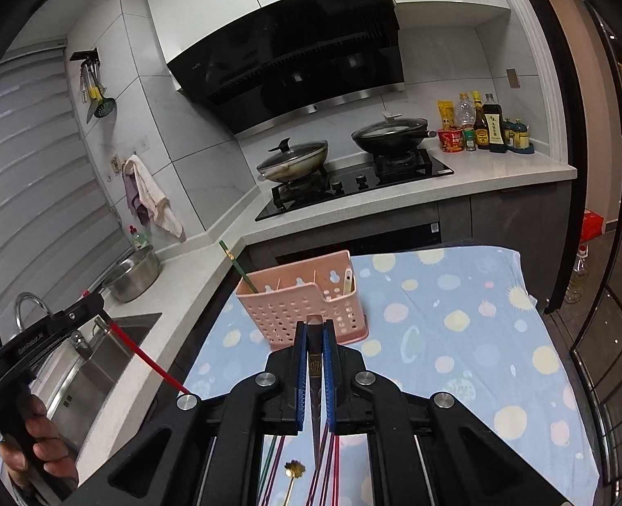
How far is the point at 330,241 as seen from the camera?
85.6 cm

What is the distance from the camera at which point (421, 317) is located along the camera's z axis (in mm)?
401

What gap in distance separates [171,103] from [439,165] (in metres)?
1.073

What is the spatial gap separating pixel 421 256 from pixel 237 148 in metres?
1.126

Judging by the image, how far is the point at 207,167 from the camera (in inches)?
38.87

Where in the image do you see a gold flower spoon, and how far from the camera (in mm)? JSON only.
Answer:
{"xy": [291, 484], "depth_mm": 225}

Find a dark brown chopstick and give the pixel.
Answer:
(314, 406)

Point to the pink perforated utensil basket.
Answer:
(301, 311)

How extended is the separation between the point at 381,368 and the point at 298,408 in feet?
1.078

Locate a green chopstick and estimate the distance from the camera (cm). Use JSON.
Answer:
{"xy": [236, 265], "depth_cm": 42.3}

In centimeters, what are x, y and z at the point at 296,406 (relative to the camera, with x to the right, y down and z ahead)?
(-0.4, 4.5, 6.5)

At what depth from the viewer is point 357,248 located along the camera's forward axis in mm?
858

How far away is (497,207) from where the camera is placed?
67.9 cm

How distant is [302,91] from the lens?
100.0cm

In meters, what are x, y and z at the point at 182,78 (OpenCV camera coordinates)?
(-0.534, -0.734, 0.768)

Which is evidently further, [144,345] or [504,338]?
[144,345]

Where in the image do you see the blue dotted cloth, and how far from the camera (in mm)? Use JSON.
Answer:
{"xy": [457, 319], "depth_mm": 366}

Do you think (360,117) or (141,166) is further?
(360,117)

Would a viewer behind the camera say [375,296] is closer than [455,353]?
No

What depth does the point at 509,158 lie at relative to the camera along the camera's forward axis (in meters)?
0.726

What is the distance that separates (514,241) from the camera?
0.724 metres
